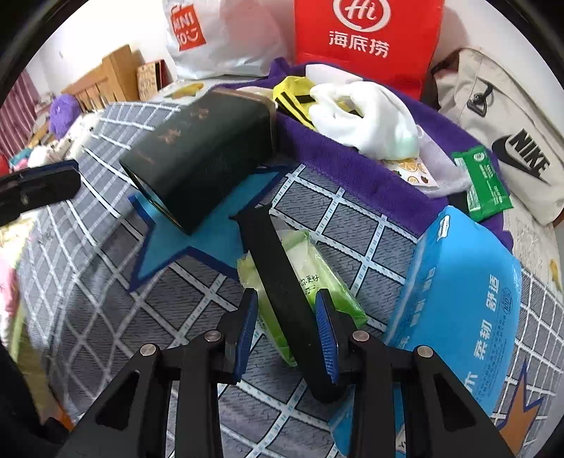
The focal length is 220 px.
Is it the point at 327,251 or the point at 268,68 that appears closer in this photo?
the point at 327,251

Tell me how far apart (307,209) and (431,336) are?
5.13 inches

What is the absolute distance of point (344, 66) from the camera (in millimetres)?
261

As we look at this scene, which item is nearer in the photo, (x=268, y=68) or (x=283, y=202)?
(x=283, y=202)

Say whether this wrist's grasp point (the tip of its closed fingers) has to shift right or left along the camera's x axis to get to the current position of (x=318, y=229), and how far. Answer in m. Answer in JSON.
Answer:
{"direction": "right", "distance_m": 0.024}

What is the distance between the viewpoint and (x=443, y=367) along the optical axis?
5.1 cm

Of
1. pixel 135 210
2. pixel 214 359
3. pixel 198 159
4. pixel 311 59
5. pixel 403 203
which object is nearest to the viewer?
pixel 214 359

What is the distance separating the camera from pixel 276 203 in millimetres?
175

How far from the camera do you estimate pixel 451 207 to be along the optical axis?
0.367ft

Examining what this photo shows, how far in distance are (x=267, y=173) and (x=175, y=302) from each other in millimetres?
135

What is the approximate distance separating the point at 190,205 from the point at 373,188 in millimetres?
141

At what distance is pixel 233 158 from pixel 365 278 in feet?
0.442

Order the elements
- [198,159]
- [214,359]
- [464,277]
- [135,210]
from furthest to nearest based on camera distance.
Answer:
[135,210], [198,159], [464,277], [214,359]

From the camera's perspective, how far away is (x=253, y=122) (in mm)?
151

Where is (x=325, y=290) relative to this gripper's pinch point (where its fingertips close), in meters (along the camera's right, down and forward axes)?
(0.019, -0.010, -0.018)

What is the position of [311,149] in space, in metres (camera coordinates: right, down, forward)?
(0.021, -0.078, 0.174)

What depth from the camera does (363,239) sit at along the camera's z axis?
16.2 cm

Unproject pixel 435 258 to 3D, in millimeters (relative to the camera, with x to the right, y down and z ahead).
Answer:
(85, 11, 102)

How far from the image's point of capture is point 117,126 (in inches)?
10.20

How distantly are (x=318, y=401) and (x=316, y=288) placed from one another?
0.075 metres

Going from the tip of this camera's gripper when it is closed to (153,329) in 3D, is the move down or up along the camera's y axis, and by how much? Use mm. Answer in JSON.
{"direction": "down", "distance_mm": 29}

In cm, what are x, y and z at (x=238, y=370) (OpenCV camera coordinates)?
(-1.6, 4.5, 6.3)

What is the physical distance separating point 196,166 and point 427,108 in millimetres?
313

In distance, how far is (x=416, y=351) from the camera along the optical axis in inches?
2.43

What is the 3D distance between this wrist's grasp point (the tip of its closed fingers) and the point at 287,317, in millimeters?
16

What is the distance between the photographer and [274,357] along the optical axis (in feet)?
0.401

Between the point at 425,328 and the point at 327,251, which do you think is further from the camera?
the point at 327,251
